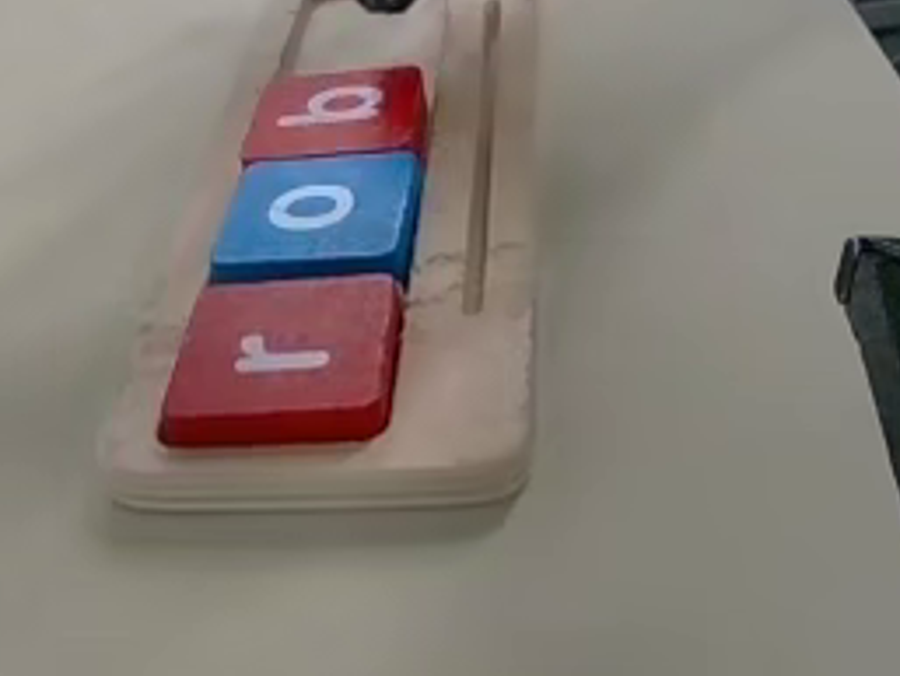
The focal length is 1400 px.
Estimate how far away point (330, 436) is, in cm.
18.2
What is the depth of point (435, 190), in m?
0.23
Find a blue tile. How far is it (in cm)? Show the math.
Position in the image: (306, 215)
Opposite edges: (225, 218), (414, 218)
Apparent span = 414 - 225 = 189 px
True span ≈ 3.1 cm
Distance = focal length × true span / apparent span = 1400 × 3.1 / 189 = 23.0 cm
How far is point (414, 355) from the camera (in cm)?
19.7
